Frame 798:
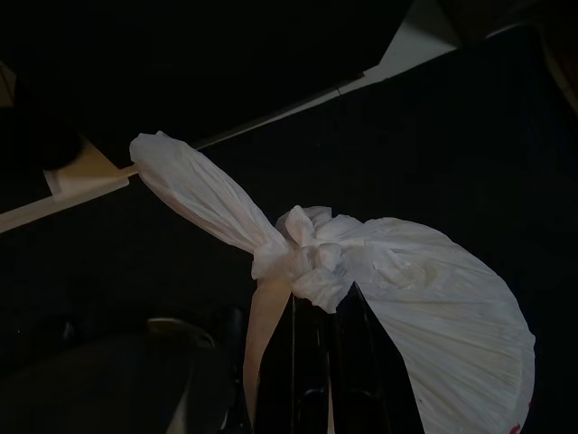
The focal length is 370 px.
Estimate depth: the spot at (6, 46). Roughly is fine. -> about 29 centimetres
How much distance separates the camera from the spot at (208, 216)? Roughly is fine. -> about 11 centimetres
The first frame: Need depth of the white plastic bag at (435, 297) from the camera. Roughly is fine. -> about 13 centimetres
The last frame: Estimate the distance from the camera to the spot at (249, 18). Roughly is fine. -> about 38 centimetres
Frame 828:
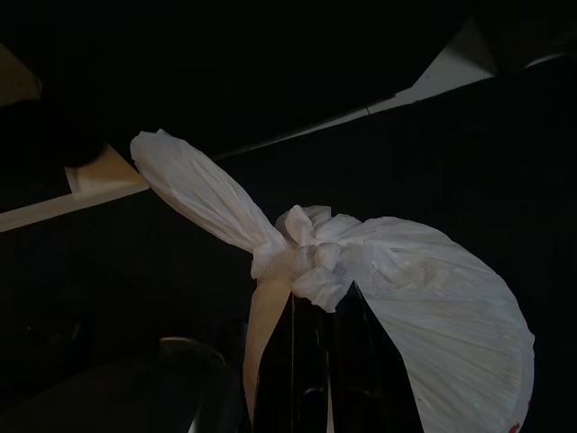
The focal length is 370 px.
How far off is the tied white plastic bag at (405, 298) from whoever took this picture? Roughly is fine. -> about 13 centimetres
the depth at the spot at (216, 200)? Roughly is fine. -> about 11 centimetres
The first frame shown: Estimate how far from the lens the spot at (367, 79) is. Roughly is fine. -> about 68 centimetres
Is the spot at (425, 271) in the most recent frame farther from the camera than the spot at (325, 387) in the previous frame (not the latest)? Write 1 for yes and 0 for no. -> 1
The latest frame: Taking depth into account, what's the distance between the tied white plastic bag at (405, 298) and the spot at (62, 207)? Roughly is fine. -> about 62 centimetres
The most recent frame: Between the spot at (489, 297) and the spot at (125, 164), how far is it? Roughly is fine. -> about 60 centimetres
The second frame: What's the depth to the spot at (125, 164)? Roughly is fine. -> about 61 centimetres
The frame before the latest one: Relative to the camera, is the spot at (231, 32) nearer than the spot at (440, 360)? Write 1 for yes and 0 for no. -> 0
